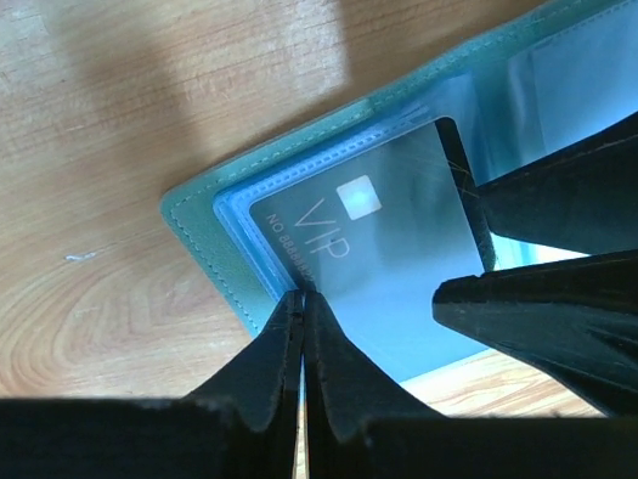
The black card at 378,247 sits 0.144m from the camera.
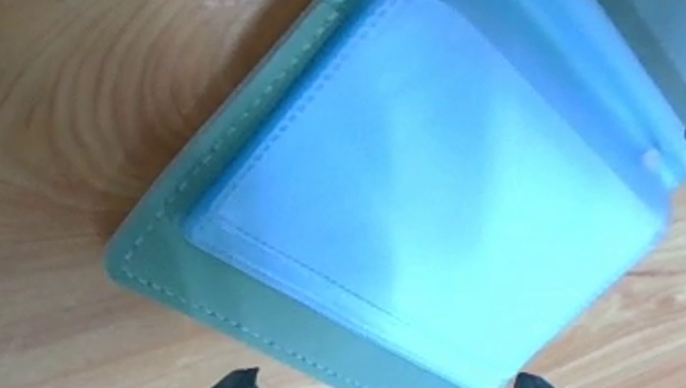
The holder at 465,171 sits 0.157m from the camera.
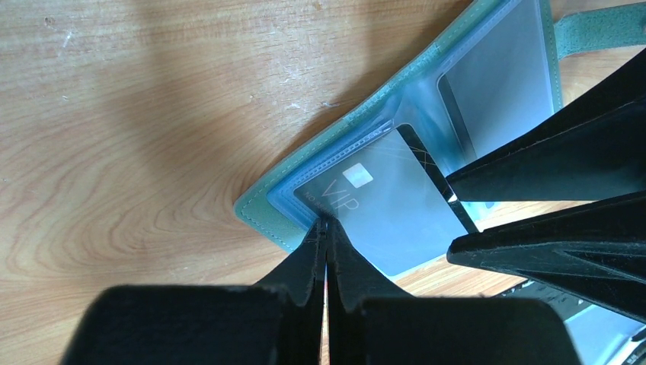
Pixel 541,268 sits 0.118m from the camera.
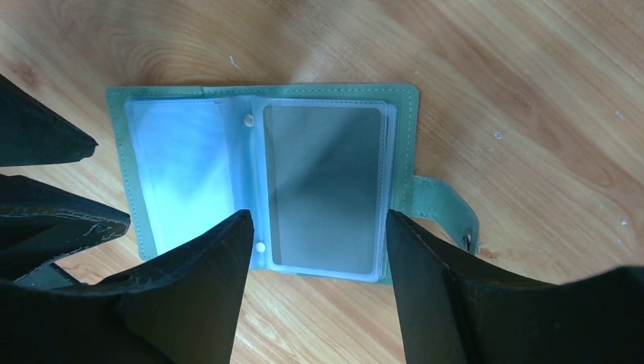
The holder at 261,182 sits 0.165m from the camera.
